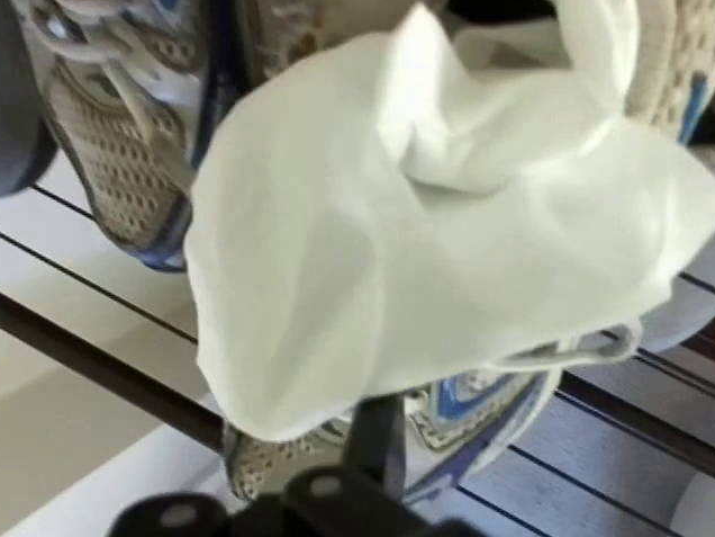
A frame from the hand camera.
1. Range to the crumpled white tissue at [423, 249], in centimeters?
15.0
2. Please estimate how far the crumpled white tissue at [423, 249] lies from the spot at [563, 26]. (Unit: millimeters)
53
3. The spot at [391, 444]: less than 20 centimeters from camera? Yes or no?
yes
